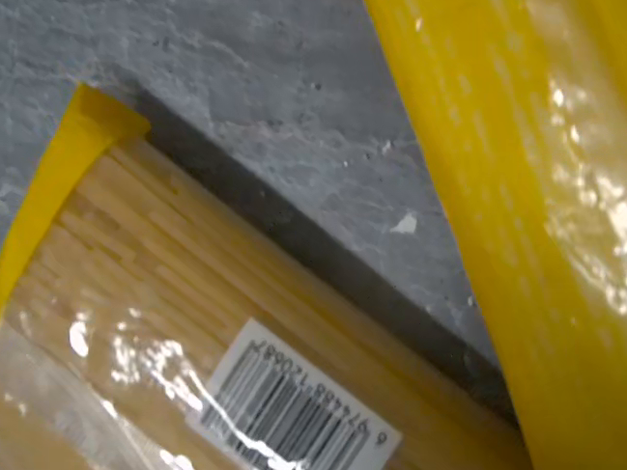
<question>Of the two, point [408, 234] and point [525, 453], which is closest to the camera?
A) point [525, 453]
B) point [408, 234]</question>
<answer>A)</answer>
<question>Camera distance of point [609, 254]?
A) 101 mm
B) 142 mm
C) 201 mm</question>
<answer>A)</answer>
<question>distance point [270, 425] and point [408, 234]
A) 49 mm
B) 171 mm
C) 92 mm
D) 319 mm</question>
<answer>A)</answer>
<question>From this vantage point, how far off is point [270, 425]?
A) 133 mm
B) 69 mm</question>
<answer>A)</answer>
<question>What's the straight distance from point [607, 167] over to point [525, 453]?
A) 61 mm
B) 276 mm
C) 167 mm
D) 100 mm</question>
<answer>A)</answer>
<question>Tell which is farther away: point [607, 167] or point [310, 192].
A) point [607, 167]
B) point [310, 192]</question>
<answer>B)</answer>
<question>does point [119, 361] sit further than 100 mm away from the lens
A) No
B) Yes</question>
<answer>B)</answer>
